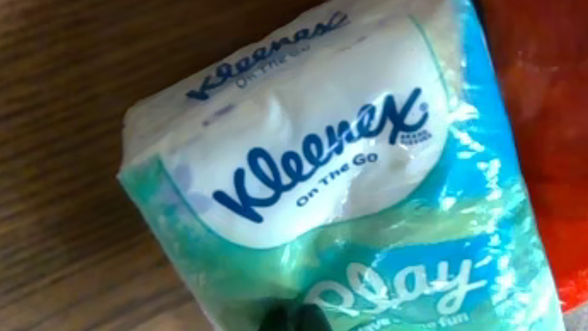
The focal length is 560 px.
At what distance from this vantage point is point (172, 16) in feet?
0.28

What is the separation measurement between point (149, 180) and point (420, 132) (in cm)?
3.7

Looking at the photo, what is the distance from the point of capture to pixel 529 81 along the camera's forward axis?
0.11 m

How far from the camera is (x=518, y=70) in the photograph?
0.11 metres

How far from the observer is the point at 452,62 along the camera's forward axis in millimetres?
72

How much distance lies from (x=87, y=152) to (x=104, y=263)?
20 mm

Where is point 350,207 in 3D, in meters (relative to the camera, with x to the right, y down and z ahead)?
(0.008, 0.006, 0.080)

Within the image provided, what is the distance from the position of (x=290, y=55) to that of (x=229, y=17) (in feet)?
0.07

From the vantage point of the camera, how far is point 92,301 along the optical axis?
0.311ft

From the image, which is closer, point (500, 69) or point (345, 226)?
point (345, 226)

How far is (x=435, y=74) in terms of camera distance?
7.2 cm

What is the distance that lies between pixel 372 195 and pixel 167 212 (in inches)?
1.12

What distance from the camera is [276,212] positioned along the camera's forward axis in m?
0.08

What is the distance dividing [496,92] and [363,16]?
0.86 inches

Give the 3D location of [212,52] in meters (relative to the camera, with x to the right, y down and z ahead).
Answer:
(-0.014, -0.019, 0.092)

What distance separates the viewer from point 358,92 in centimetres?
7.2

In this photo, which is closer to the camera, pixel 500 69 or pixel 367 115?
pixel 367 115

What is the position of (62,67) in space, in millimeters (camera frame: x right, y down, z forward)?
(-34, -15, 81)

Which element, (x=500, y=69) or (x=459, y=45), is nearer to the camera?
(x=459, y=45)

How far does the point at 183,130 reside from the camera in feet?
0.24

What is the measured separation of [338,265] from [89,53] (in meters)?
0.05
